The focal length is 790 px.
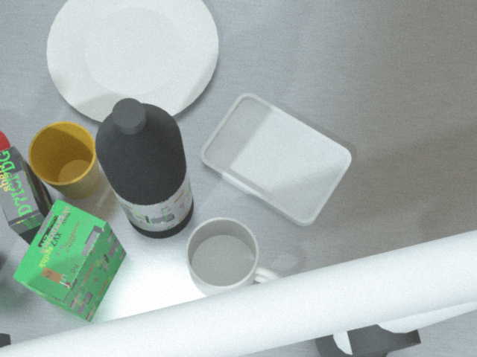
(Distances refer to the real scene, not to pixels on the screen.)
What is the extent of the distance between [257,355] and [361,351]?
233mm

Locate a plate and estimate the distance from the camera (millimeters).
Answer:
(132, 53), 1086 millimeters

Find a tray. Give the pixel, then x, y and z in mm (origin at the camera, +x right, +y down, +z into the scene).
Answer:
(276, 158), at (49, -26, 1040)

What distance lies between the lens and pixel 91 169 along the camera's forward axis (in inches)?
36.92

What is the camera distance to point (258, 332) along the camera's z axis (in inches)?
24.25

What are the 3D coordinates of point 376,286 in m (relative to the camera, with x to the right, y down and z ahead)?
(0.105, 0.082, 0.599)

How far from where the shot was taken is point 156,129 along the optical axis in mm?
763

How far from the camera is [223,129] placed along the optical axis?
1053 millimetres

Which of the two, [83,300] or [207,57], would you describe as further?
[207,57]

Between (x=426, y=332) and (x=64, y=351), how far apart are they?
0.499 meters

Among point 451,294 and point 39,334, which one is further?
point 39,334

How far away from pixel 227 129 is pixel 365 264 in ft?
1.552

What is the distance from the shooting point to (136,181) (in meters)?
0.785

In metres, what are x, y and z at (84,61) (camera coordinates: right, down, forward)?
(-0.210, -0.160, 1.081)

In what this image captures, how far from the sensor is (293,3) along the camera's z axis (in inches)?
43.88

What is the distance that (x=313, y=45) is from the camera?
1.094 metres

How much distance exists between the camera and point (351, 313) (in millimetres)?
603

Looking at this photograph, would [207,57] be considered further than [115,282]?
Yes

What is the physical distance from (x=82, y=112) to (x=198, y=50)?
0.178 meters
